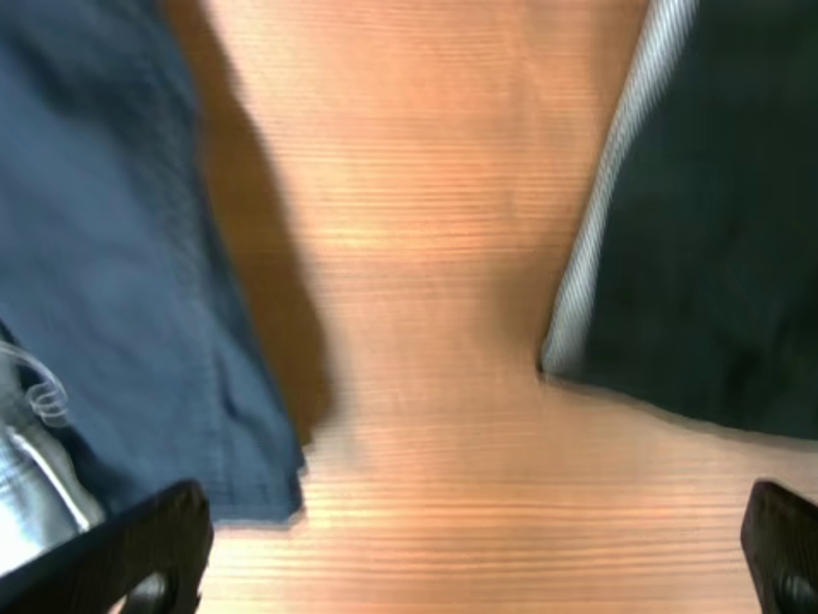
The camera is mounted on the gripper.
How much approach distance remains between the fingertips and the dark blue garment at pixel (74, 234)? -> ~0.090 meters
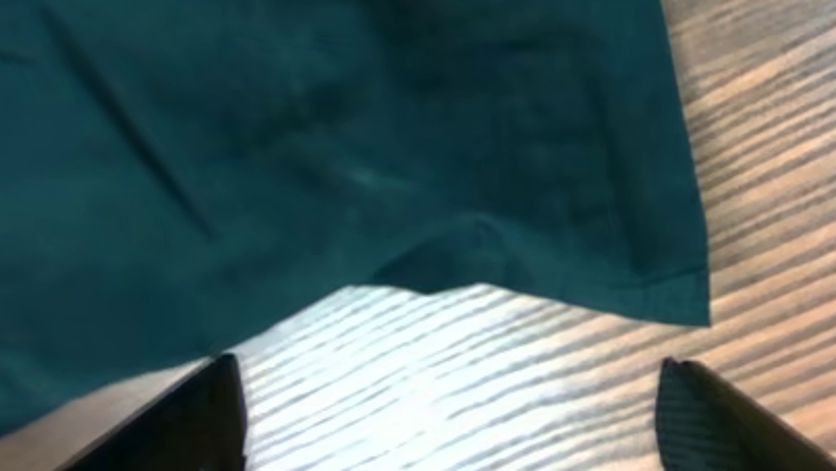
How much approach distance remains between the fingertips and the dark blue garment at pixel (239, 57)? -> ~0.122 meters
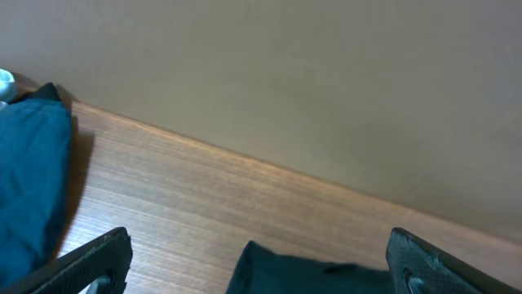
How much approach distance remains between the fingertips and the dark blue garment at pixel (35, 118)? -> ~0.215 meters
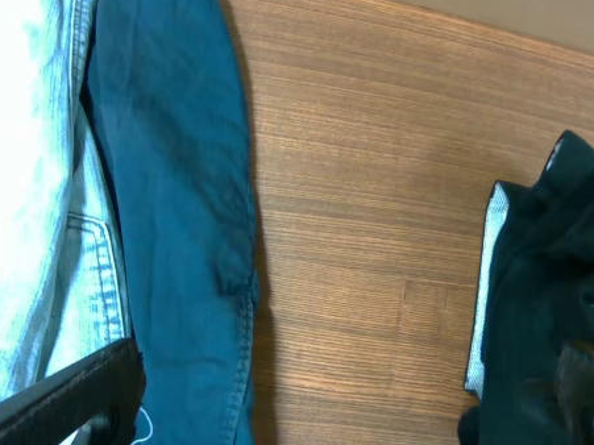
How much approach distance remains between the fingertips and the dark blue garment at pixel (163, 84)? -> ~0.269 meters
